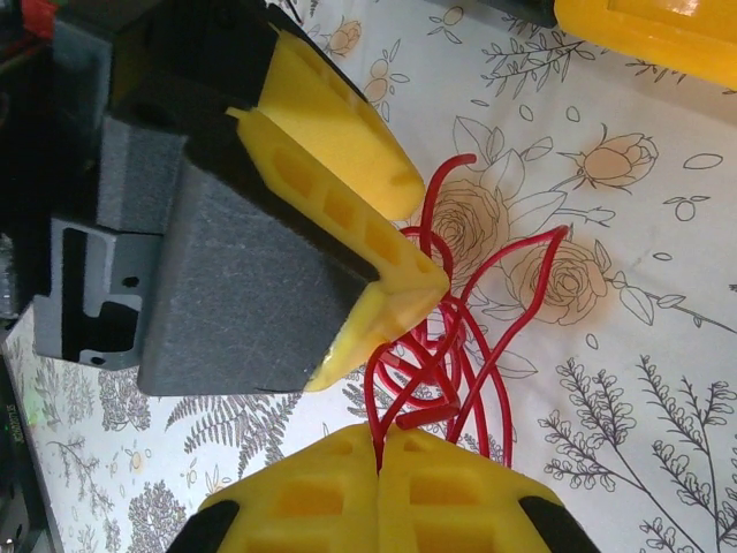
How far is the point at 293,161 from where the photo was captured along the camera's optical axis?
0.269 feet

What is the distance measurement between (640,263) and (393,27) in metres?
0.142

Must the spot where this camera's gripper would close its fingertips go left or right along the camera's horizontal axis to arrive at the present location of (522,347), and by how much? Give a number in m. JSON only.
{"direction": "right", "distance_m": 0.046}

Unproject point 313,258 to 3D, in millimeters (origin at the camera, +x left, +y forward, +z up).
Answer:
(9, 73, 3)

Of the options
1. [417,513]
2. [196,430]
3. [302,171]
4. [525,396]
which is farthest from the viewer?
[196,430]

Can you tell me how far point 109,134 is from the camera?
0.064 m

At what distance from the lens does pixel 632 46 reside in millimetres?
107

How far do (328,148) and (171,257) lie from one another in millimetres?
68

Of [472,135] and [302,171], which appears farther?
[472,135]

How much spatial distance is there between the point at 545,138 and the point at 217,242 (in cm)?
11.9

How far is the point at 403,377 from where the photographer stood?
16.4cm

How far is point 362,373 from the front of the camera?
175 millimetres

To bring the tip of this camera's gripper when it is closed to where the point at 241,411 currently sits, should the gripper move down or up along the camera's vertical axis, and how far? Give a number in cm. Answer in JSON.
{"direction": "down", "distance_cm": 2.9}

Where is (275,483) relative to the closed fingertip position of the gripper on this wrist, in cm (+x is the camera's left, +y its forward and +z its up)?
(1.6, -2.5, 0.4)

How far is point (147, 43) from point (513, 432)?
0.446 feet

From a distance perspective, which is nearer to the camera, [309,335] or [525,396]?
[309,335]

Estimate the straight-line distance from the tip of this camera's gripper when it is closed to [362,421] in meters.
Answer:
0.081

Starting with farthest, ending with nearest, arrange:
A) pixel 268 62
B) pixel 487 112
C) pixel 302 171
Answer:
pixel 487 112 > pixel 268 62 > pixel 302 171

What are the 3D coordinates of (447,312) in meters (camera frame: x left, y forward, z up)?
(-0.026, 0.153, -0.012)

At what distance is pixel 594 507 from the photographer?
122 millimetres

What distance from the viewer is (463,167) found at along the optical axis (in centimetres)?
16.3

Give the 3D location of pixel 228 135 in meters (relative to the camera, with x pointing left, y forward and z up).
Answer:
(0.023, 0.072, 0.023)

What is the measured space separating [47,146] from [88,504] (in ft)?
0.969

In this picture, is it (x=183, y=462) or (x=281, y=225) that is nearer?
(x=281, y=225)

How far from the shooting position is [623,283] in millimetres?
127

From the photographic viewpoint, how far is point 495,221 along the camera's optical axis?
6.01 inches

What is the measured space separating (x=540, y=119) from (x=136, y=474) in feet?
0.907
